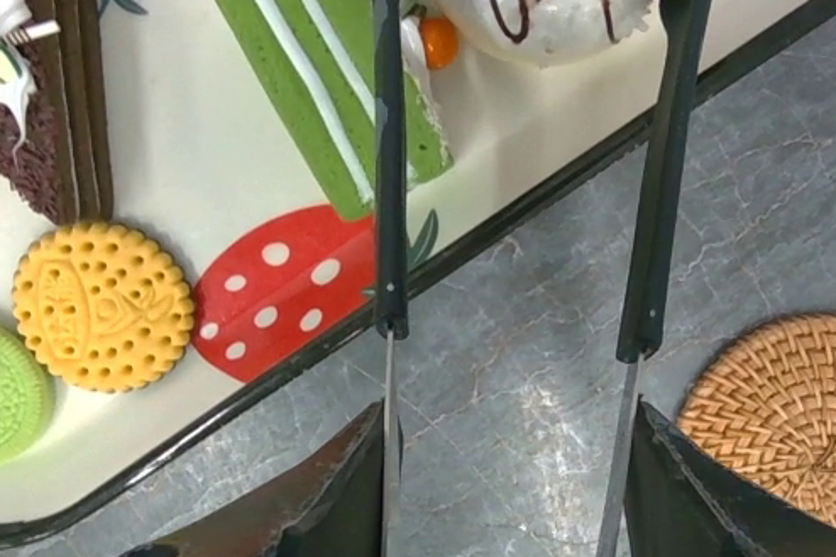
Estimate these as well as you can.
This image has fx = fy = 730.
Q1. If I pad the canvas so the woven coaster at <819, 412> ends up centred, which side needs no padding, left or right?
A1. Left

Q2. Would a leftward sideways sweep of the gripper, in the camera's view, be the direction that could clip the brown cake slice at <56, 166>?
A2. Yes

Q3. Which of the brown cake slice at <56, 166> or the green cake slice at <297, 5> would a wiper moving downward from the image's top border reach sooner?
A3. The green cake slice

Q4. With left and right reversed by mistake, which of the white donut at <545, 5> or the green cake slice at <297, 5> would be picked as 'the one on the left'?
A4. The white donut

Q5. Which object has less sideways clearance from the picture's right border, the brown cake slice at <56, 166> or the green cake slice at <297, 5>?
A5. The green cake slice

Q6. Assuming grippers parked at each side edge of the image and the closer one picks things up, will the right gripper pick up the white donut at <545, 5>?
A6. Yes

